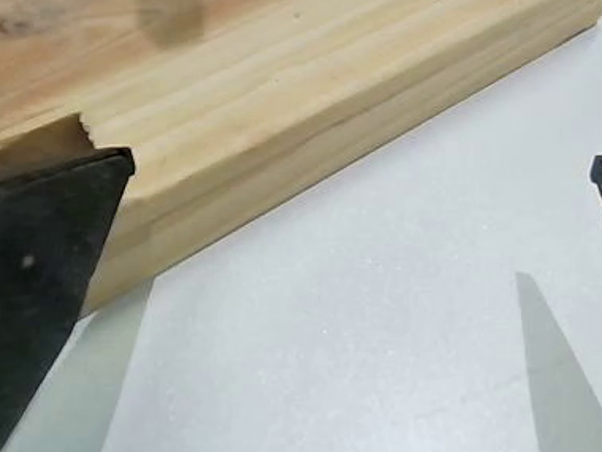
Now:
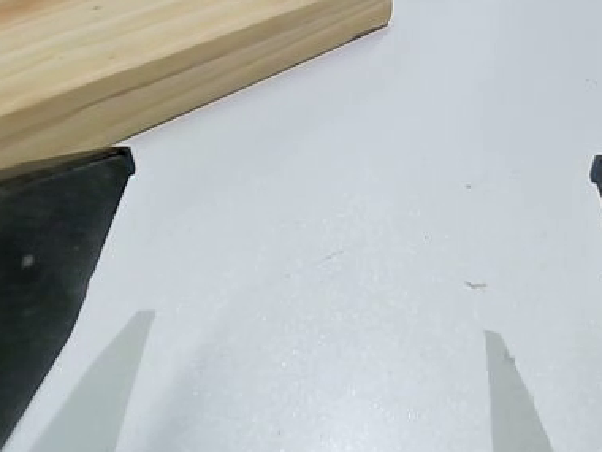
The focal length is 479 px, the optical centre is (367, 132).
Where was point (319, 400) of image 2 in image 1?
out of view
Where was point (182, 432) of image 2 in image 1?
out of view
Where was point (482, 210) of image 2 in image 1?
out of view
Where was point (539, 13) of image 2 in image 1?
out of view
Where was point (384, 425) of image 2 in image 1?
out of view
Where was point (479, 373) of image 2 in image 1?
out of view
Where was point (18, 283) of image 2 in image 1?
on the gripper
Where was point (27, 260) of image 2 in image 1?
on the gripper
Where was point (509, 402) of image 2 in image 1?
out of view
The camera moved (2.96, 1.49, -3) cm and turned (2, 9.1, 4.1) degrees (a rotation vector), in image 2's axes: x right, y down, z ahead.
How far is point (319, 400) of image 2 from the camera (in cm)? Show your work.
Match in image 1: out of view, so can't triangulate
Depth ≈ 11.2 cm
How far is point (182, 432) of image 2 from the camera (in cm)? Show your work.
Match in image 1: out of view, so can't triangulate
Depth ≈ 10.5 cm
